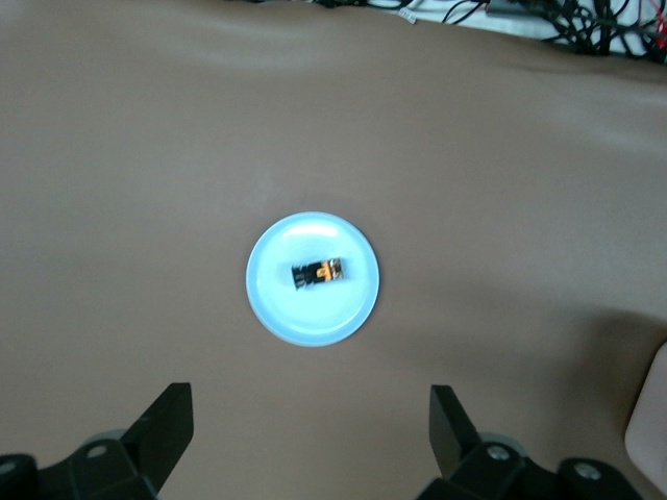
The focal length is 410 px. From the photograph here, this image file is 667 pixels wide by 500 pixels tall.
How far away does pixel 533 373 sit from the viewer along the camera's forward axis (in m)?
0.555

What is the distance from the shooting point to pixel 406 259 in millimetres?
566

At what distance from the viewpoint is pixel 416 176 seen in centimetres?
56.1

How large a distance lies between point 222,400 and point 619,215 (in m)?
0.615

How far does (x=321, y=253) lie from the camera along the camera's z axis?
22.48 inches

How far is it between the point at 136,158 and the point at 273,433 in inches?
17.96

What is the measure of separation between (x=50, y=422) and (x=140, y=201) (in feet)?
1.232

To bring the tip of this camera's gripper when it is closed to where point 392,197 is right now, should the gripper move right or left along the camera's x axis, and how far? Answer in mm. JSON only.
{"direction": "right", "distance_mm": 88}

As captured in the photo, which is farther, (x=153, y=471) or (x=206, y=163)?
(x=206, y=163)

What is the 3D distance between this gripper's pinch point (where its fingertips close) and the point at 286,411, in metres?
0.462

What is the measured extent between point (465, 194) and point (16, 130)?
26.74 inches

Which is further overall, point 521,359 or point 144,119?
point 144,119

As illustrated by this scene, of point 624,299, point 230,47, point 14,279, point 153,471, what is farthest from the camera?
point 14,279

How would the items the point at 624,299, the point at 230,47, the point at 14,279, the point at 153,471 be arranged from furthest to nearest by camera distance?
the point at 14,279, the point at 230,47, the point at 624,299, the point at 153,471

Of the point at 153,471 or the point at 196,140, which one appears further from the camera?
the point at 196,140

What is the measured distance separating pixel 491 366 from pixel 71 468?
54.9cm

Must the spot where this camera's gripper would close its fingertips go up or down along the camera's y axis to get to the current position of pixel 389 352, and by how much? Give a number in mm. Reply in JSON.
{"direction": "down", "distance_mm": 77}

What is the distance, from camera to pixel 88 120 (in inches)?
23.74

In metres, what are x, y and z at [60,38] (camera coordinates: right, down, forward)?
(-0.414, -0.326, 0.602)

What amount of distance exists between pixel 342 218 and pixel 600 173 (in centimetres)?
35.3

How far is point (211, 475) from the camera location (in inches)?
23.78

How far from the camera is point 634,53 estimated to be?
52.7 cm

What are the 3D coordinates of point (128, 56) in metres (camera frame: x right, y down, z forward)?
(-0.309, -0.294, 0.594)

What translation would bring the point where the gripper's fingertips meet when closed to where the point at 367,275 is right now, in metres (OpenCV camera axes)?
(0.053, -0.033, 0.398)

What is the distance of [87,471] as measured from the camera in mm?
97

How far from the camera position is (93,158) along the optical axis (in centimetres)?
60.4

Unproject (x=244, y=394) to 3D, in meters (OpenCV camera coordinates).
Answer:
(-0.136, 0.206, 0.595)
